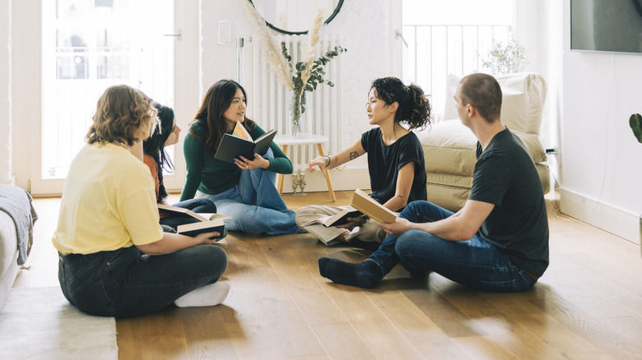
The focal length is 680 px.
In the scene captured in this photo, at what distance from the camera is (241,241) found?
12.2ft

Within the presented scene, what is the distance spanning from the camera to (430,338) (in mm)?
2346

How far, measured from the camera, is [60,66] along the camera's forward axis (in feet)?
16.4

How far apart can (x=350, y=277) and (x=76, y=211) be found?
1154mm

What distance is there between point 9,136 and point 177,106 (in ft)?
3.91

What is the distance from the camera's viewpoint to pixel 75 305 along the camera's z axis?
2516 millimetres

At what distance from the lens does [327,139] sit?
4.95 metres

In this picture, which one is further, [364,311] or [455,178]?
[455,178]

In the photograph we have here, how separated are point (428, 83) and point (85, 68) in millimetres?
2649

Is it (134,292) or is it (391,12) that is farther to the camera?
(391,12)

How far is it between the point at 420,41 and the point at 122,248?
12.1 ft

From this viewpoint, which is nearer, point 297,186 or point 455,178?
point 455,178

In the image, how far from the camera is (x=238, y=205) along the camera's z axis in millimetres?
3826

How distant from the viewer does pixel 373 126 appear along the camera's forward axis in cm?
537

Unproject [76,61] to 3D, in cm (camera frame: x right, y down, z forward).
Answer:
(-178, -87, 500)

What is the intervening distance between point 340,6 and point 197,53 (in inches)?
44.5

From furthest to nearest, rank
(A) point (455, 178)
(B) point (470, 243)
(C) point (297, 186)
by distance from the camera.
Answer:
1. (C) point (297, 186)
2. (A) point (455, 178)
3. (B) point (470, 243)

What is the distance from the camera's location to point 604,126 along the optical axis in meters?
3.95

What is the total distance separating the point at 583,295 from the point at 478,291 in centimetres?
43

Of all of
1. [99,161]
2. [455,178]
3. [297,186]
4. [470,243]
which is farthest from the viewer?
[297,186]

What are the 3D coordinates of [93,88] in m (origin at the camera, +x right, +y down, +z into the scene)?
(-1.68, -0.68, 5.05)

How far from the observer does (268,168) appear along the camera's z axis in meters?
3.79

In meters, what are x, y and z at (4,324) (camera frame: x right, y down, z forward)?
(-1.11, 0.50, 2.39)
